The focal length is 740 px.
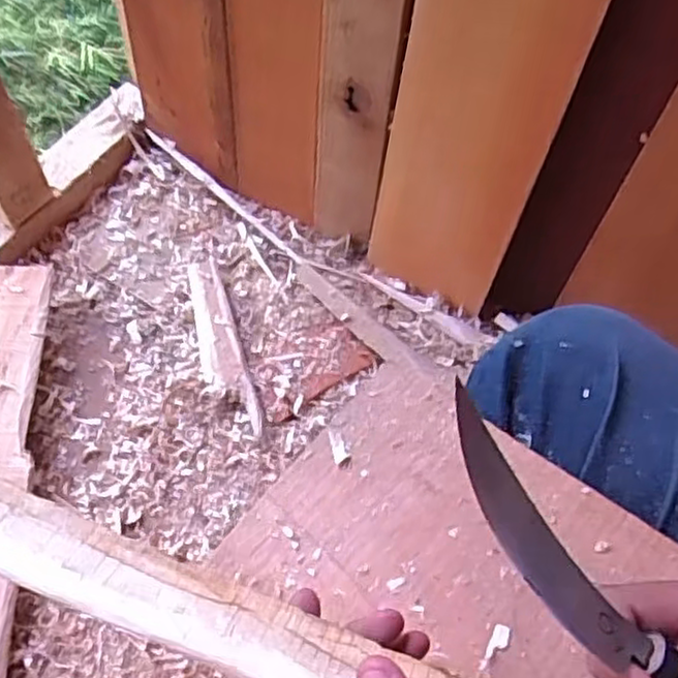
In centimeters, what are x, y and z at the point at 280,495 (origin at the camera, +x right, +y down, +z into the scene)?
(-3.3, 9.1, 40.4)

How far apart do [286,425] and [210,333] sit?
10.5 cm

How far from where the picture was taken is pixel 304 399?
62.9cm

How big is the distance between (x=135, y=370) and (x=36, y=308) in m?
0.10

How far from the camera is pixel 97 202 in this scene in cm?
73.2

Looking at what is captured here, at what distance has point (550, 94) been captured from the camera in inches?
19.89

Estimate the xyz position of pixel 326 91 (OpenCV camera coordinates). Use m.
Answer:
(-0.011, -0.182, 0.595)

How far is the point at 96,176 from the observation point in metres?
0.73

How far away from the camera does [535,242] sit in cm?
60.2

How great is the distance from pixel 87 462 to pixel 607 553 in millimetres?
410

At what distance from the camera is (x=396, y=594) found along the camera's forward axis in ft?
1.21

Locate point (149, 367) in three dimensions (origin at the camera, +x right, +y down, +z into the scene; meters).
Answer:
(-0.166, 0.031, 0.644)

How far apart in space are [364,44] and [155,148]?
292 mm

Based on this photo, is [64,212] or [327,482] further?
[64,212]

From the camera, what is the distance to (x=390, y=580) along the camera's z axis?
0.37m

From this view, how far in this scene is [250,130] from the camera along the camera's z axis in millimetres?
684

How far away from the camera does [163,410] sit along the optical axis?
24.46 inches

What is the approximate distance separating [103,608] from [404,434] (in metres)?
0.21

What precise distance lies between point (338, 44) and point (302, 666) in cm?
44.5
